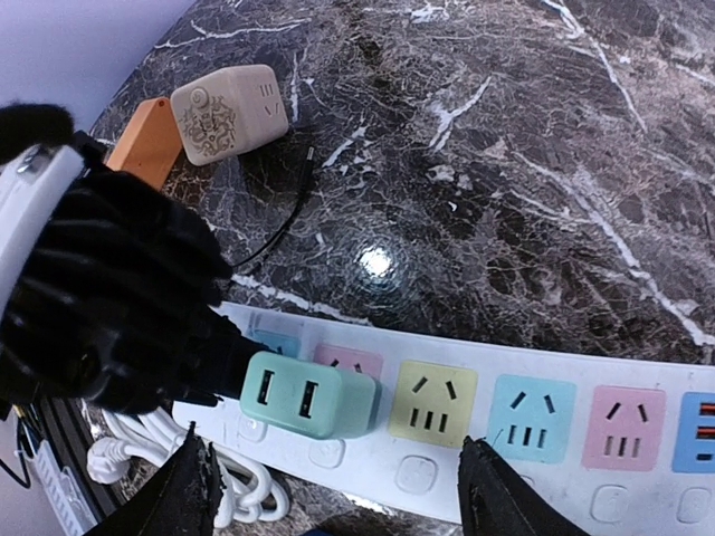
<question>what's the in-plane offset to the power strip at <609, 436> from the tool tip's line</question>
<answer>Right 4 in, down 1 in.</answer>
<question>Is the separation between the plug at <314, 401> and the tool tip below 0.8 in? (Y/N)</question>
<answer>N.</answer>
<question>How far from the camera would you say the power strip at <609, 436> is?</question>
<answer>Approx. 5 in.</answer>
